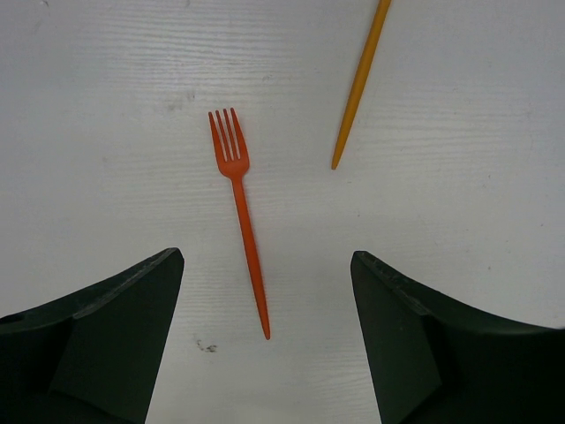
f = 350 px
Operator: how much further does the gripper need to advance to be level with the orange utensil at (232,158)
A. 2.7 inches
B. 4.2 inches
Robot: B
Operator: What's the horizontal offset of the orange utensil at (232,158) from the tool tip in this view?
A. 1.1 inches to the left
B. 1.1 inches to the right
Robot: A
